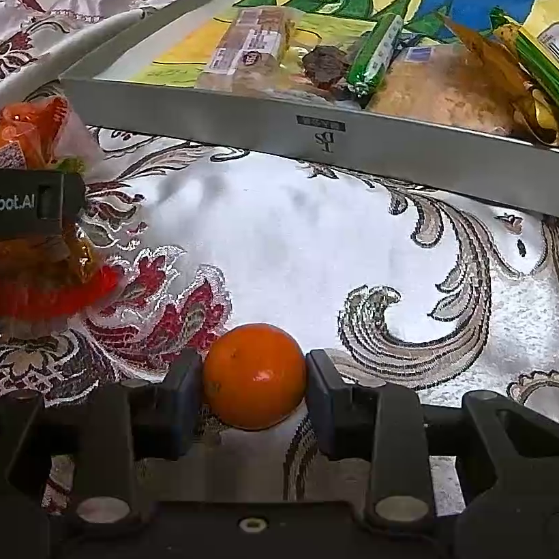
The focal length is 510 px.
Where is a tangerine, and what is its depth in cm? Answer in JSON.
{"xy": [256, 376], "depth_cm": 12.7}
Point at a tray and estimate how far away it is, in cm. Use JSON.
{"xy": [384, 155], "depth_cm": 22.0}
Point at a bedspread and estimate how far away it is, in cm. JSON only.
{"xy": [452, 315], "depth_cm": 17.6}
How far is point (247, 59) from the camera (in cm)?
27.3
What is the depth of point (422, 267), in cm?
18.9
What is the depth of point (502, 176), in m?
0.196
